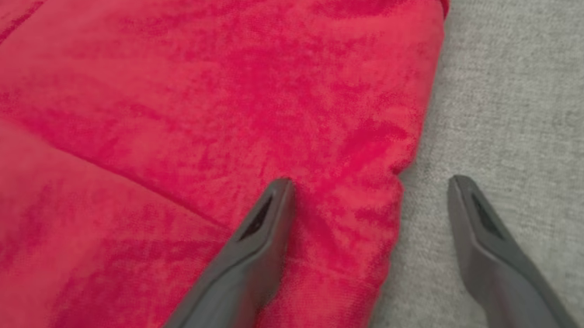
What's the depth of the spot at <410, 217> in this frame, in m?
Approx. 0.099 metres
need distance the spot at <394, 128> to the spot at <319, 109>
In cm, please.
Approx. 2.4 centimetres
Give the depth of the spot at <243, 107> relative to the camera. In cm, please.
Approx. 12.6 centimetres
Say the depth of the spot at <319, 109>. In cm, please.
Approx. 11.5 centimetres
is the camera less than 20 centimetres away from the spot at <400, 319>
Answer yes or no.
Yes
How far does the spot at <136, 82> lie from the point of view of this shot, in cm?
Approx. 14.1 centimetres
